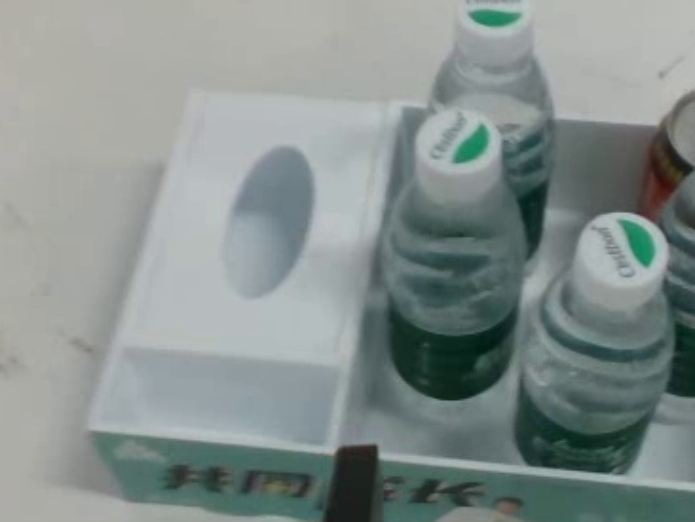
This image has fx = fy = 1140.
Any bottles in view? Write 1 for yes and 0 for no.

1

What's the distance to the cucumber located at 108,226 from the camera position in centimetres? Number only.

not in frame

In this picture, how far from the camera is the box located at 245,378 in centimetres? Number only.

52

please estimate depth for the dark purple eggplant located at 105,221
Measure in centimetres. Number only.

no dark purple eggplant visible

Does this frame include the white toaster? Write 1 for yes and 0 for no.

0

